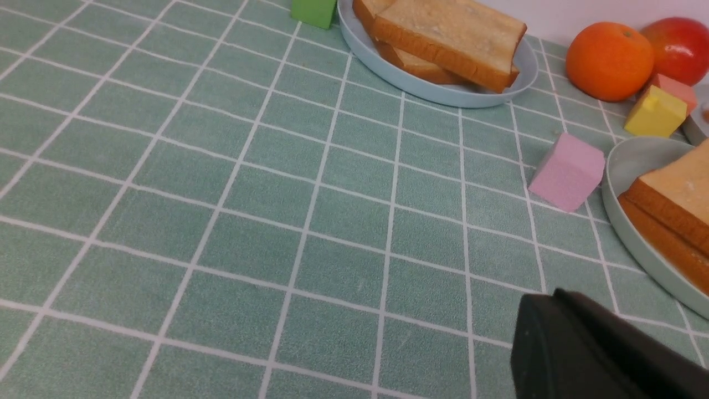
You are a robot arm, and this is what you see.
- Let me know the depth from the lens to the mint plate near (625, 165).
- 394 mm.
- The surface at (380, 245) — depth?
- Around 281 mm.
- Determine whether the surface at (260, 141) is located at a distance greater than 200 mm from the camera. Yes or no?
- yes
